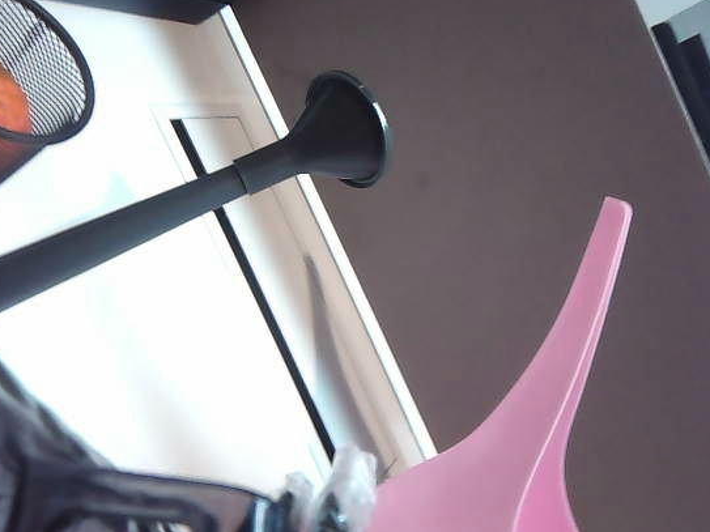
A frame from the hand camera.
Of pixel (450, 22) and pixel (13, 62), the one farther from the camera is pixel (450, 22).
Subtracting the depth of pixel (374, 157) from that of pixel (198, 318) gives 19.2 cm.
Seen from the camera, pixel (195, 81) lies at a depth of 56.8 cm.
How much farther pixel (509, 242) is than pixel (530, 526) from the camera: 13.2 cm.
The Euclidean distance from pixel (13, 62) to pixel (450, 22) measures 33.9 cm.
